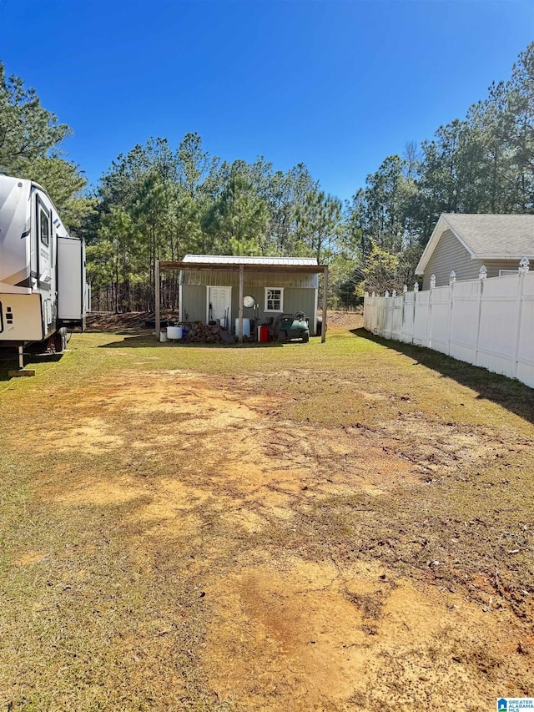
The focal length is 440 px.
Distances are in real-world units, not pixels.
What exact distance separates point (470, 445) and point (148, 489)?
10.7 feet

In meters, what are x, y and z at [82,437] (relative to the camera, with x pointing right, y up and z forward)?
(-1.99, -0.88, 4.73)

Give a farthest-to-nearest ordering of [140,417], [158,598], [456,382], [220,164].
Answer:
1. [220,164]
2. [456,382]
3. [140,417]
4. [158,598]

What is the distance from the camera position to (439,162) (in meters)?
31.5

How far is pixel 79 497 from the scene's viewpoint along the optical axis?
3266 mm

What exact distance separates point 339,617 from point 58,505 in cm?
213

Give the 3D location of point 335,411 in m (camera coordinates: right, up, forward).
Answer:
(0.94, -0.75, 5.96)

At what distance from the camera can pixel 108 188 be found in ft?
128

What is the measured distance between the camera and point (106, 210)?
37812 millimetres

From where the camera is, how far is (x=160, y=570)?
2393 mm

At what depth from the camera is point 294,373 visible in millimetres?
9062

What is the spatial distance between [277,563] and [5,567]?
1.49 metres

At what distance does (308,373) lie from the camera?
9062 mm

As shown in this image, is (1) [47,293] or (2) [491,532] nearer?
(2) [491,532]

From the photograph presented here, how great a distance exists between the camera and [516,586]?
7.50ft

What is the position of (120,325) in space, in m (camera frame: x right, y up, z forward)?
(-7.81, 1.60, 23.38)

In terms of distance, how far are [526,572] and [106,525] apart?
2522 mm

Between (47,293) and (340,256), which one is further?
(340,256)

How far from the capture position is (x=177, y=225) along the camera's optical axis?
85.0ft

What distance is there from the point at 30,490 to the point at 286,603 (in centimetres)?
228

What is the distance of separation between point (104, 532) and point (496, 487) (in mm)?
2951

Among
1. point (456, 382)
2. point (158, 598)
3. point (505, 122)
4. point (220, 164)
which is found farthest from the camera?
point (220, 164)

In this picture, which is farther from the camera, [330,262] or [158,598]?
[330,262]
